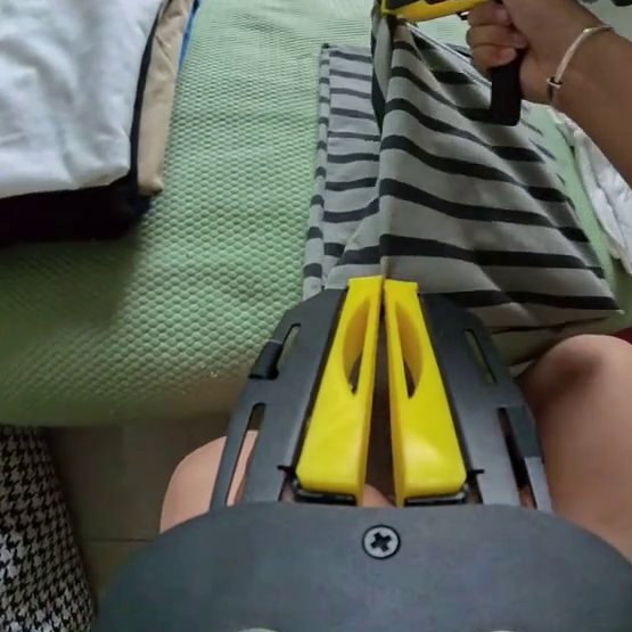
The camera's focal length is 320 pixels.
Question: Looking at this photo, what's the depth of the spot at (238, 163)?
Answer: It's roughly 30.0 centimetres from the lens.

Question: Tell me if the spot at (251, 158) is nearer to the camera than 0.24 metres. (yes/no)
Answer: no

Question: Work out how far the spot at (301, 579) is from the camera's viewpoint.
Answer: I'd say 4.5 centimetres.

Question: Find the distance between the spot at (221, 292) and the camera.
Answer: About 27.8 centimetres from the camera.

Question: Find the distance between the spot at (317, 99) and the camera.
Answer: About 33.8 centimetres.

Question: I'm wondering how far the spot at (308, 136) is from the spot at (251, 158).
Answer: 7.2 centimetres

